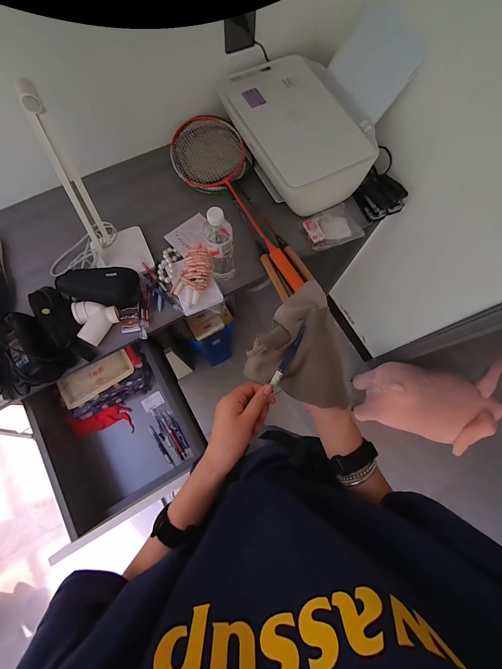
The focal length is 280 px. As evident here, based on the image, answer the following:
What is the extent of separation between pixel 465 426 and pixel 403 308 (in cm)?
55.4

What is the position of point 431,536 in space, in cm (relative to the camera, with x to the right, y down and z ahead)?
(16.9, 18.9, 26.2)

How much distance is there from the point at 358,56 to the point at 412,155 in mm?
287

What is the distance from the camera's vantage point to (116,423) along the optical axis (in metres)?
0.837

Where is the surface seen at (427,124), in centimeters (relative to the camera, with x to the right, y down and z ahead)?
(44.0, -52.6, 69.8)

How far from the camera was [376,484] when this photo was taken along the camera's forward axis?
359mm

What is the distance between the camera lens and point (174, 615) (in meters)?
0.222

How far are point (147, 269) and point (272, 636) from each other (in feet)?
2.323

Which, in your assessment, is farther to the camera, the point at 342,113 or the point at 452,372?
the point at 452,372

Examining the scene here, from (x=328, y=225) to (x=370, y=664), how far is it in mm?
817

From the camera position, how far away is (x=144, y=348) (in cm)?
74.0

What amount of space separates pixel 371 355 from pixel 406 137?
0.916 m

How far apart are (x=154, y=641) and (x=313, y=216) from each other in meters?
0.856

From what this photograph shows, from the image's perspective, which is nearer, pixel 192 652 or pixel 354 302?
pixel 192 652

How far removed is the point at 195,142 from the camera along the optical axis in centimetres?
81.9

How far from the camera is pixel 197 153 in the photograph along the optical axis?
2.673 ft

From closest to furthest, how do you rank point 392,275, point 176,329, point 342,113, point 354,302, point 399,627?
point 399,627 → point 342,113 → point 392,275 → point 176,329 → point 354,302

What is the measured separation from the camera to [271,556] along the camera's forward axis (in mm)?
251

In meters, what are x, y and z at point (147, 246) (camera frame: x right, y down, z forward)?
(-0.276, -0.237, 0.750)

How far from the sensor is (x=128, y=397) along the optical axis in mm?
838

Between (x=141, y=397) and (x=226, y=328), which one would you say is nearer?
(x=141, y=397)

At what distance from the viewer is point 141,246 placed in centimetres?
74.5

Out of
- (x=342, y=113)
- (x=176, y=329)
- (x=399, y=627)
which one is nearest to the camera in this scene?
(x=399, y=627)
